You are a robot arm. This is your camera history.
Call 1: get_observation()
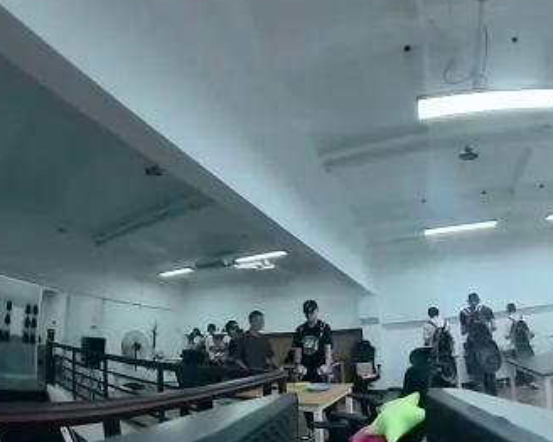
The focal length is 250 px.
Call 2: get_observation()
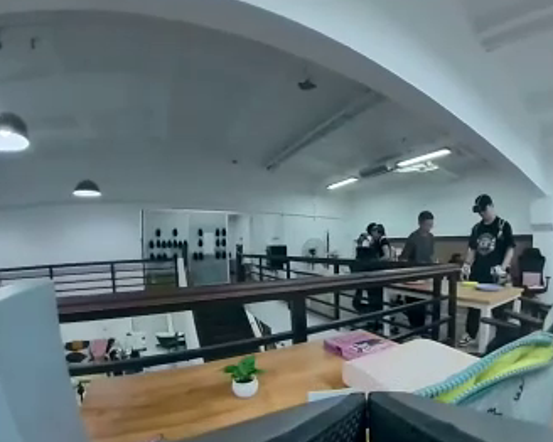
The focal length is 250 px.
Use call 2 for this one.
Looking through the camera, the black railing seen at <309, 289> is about 1.04 m away.
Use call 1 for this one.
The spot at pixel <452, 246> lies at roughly 4.30 m from the camera.
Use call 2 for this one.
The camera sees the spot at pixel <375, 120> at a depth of 4.18 m.
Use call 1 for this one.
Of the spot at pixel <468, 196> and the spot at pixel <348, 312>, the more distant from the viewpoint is the spot at pixel <348, 312>.
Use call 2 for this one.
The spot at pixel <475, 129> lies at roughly 1.70 m from the camera.
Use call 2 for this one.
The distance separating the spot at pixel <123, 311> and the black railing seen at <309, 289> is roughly 0.68 m.
